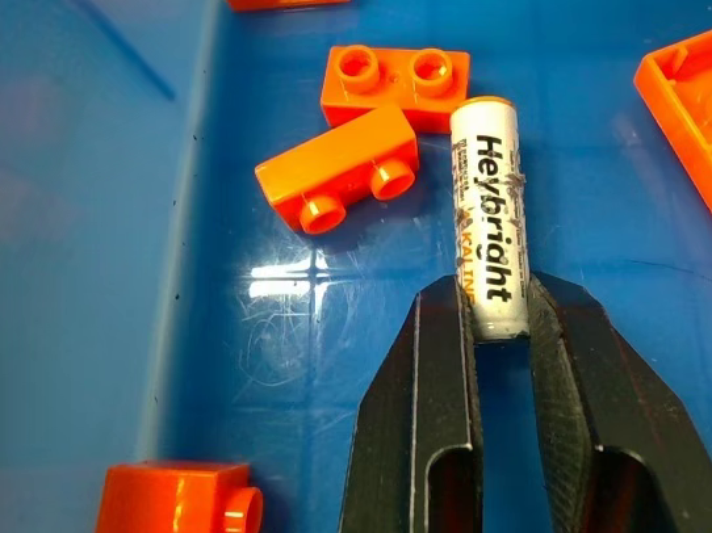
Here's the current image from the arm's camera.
- What's your best estimate of how long the battery is? Round it. Tell me briefly.
- Roughly 5 cm.
